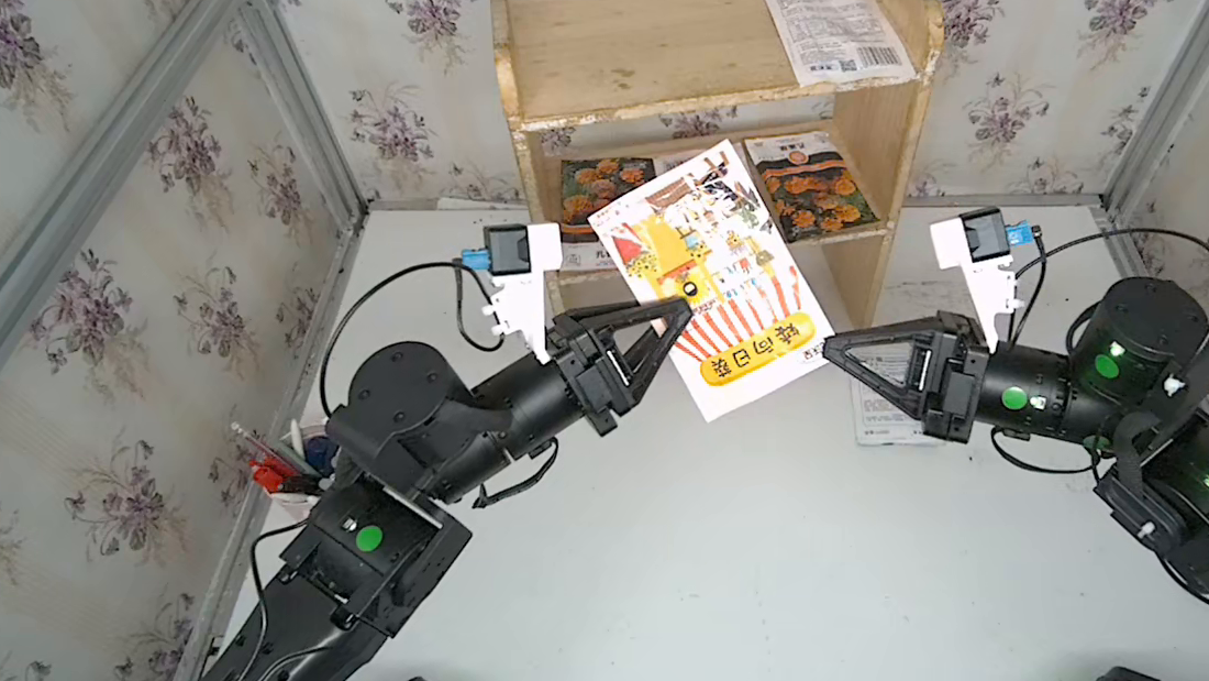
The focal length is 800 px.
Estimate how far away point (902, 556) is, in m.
0.89
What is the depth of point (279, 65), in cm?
103.7
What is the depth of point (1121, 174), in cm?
122.6
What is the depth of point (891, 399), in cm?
54.5
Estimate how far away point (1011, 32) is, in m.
1.07
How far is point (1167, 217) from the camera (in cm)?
117.4
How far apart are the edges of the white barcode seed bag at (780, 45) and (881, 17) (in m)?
0.11
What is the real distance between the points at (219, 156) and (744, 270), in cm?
73.2
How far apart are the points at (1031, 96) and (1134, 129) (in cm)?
17.1
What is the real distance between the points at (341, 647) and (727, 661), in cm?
47.3
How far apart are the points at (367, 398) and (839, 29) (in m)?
0.56
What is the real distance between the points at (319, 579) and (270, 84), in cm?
81.0
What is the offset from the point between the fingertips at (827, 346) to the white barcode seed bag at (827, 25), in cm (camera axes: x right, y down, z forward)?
3.2, -29.3, 21.7
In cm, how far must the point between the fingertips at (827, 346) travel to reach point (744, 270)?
7.9
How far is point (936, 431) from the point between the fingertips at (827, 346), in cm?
9.7
